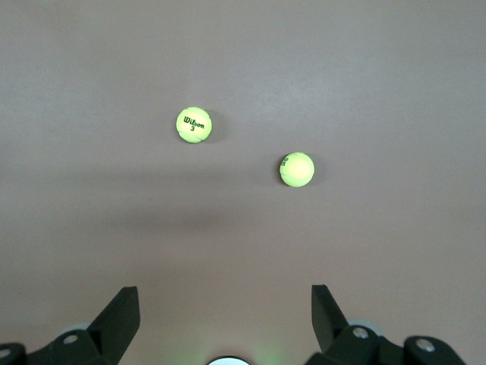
From this vantage point, how far off is the ball at pixel (193, 125)?

Around 55.3 centimetres.

From the wrist camera, does the ball at pixel (193, 125) show up left or right of the gripper?

Left!

In the wrist cam, what up/down offset separates the end effector's pointing axis from the ball at pixel (193, 125)?

It's 12.4 centimetres up.

